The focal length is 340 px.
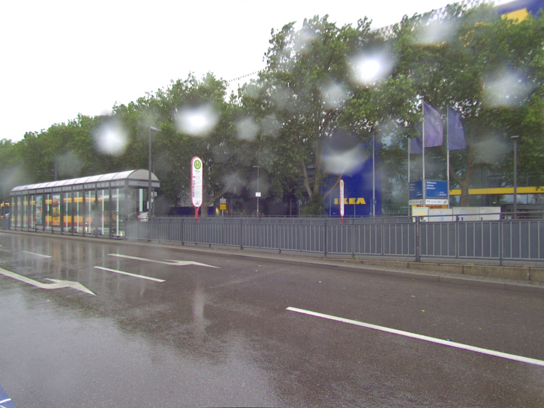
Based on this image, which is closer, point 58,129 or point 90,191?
point 90,191

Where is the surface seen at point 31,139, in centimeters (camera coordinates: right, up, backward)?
(-4241, 1109, -5667)

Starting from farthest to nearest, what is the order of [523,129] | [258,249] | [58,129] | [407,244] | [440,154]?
[58,129]
[440,154]
[523,129]
[258,249]
[407,244]

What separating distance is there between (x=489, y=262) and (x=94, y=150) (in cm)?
5464

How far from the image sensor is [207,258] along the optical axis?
10.0 metres

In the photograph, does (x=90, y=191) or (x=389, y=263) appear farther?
(x=90, y=191)

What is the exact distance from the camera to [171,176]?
50.0 metres

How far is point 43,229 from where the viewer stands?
20.0 m

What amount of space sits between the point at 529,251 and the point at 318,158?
30703mm

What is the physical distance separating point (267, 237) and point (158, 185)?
27.0 ft

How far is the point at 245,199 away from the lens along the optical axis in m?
59.8

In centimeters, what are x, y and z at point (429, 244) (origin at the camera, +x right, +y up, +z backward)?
(324, -82, -729)

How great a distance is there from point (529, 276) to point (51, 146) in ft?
232

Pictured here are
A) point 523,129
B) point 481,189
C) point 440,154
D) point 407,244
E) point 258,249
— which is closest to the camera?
point 407,244

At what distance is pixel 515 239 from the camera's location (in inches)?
255

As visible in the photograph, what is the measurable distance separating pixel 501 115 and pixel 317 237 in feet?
91.3

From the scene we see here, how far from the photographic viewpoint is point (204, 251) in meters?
10.6

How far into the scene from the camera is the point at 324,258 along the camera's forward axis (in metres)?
8.63

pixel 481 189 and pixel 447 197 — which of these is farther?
pixel 481 189

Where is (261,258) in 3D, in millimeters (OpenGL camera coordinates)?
(-291, -1407, -9033)

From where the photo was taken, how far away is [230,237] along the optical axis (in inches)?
419

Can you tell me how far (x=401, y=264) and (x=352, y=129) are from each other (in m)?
22.3

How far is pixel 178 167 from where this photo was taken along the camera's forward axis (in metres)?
47.4
